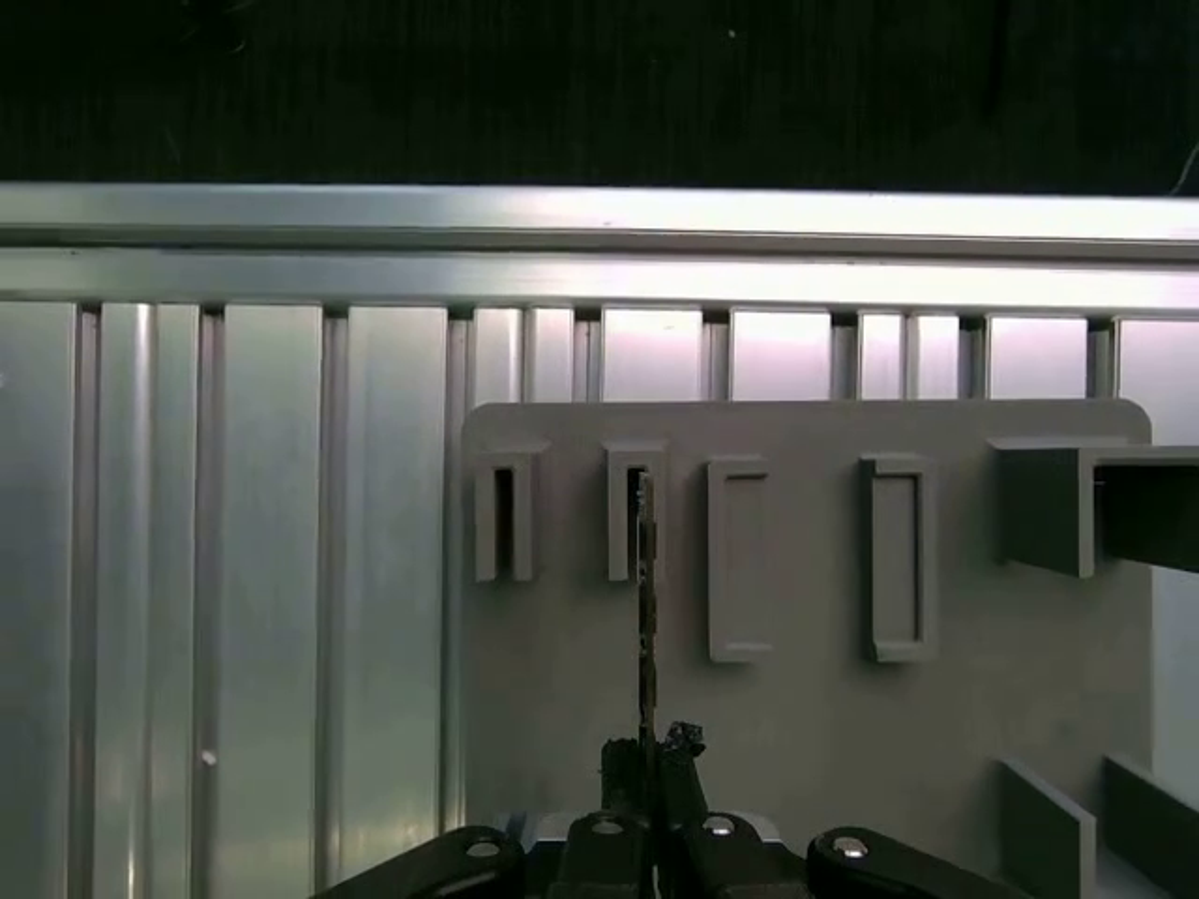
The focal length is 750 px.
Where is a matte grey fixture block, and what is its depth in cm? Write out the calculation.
Pixel: (827, 738)
Edge pixels: (463, 637), (1149, 637)
Size in pixels = 1149 - 463 = 686 px
Real size ≈ 20.7 cm
Depth = focal length · real size / size in pixels = 750 · 20.7 / 686 = 22.6 cm
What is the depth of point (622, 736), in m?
0.22
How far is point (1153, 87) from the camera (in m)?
1.05
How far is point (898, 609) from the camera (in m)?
0.21
